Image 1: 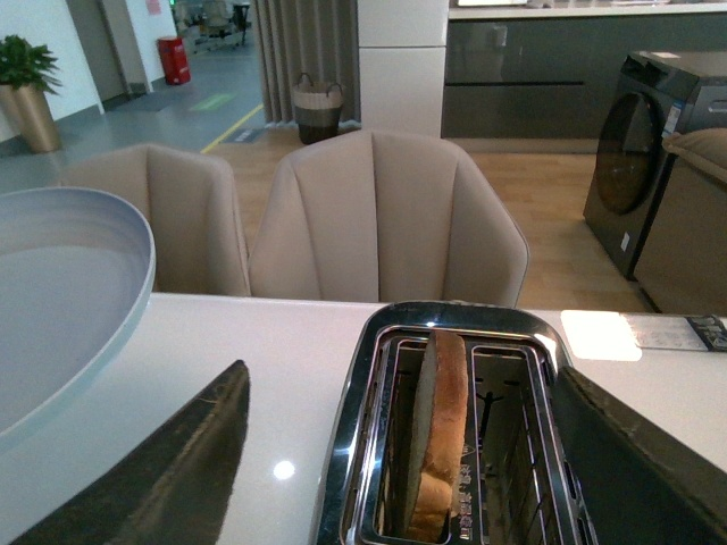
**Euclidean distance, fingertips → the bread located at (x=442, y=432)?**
137 mm

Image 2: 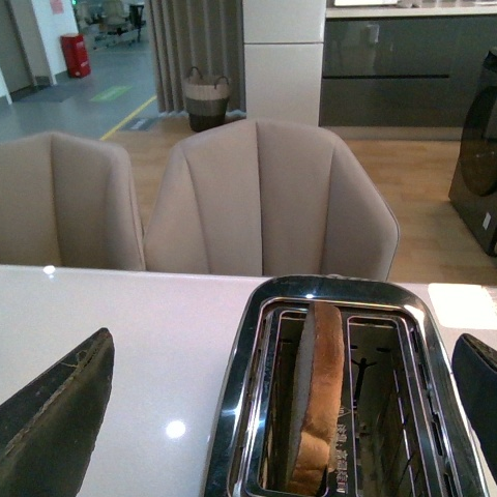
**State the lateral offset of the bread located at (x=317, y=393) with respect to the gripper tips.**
29 mm to the right

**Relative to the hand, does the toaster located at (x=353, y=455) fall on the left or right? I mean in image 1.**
left

